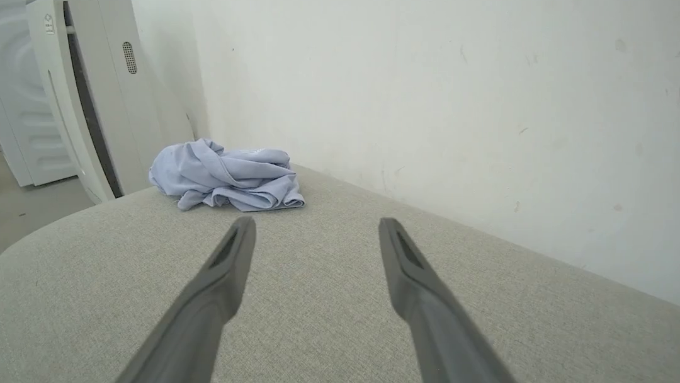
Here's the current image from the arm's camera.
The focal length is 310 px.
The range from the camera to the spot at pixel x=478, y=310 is 295 mm.
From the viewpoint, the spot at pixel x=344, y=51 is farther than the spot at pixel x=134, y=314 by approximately 373 mm.
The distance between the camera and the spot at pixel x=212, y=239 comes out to 370 mm.
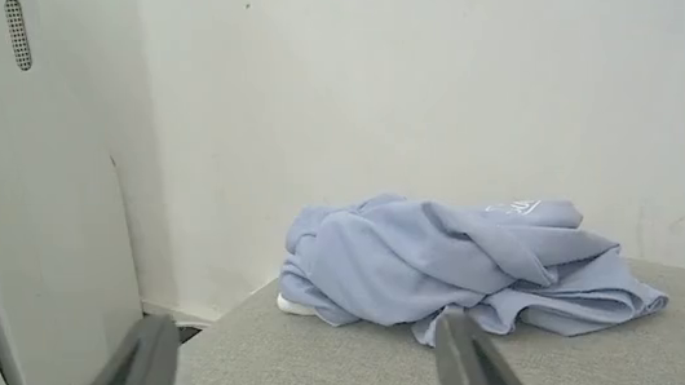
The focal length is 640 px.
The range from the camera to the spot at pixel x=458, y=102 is 785 mm.
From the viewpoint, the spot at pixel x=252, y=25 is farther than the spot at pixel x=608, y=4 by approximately 214 mm.
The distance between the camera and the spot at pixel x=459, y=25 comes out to 757 mm.
